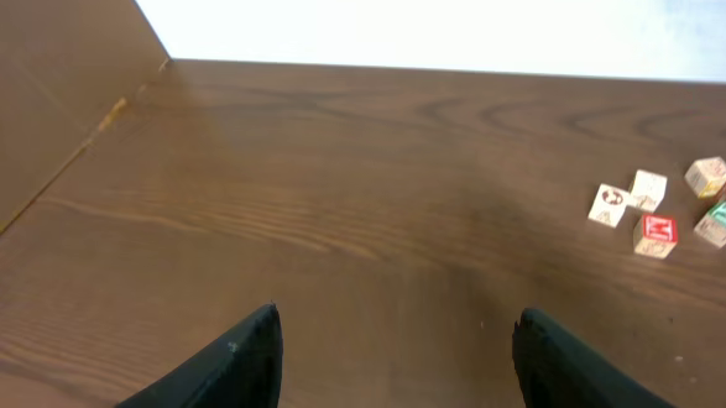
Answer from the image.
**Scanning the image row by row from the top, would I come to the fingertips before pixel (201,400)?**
yes

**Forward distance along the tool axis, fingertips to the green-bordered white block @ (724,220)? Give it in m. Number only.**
0.273

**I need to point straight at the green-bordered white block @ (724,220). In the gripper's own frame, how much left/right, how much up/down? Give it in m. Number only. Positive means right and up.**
0.326, -0.135

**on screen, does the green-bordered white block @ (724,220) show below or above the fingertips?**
above

